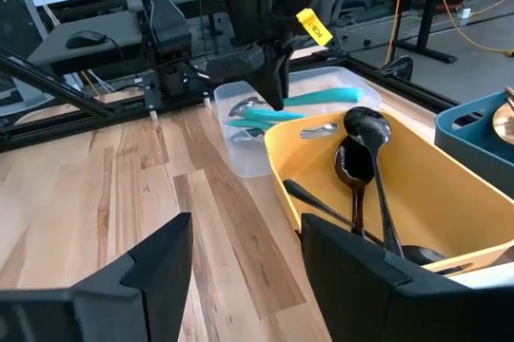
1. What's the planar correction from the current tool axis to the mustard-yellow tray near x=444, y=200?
183 mm right, then 63 mm down
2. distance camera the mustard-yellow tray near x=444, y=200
267 mm
